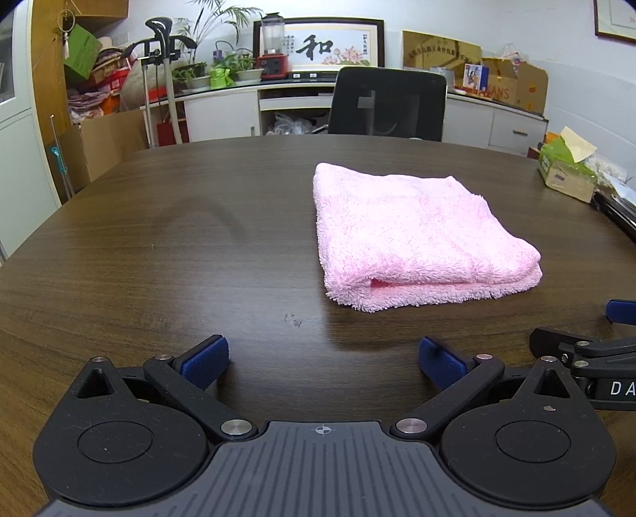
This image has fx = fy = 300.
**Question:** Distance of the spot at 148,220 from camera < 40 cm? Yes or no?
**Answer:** yes

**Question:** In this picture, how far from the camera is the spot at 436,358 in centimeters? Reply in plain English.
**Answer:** The camera is 12.6 cm from the spot at 436,358.

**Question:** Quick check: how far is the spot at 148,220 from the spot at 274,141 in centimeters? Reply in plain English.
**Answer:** ~29.8 cm

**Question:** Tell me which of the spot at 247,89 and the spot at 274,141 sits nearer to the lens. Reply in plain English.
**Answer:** Closer: the spot at 274,141

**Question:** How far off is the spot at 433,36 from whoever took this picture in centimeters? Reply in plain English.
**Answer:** Looks like 142.9 cm.

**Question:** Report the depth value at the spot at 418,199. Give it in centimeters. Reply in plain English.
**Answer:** About 23.3 cm.

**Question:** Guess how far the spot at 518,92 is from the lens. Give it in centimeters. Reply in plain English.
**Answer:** I'd estimate 121.4 cm.

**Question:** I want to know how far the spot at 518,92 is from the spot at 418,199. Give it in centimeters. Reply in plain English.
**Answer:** Close to 173.3 cm.

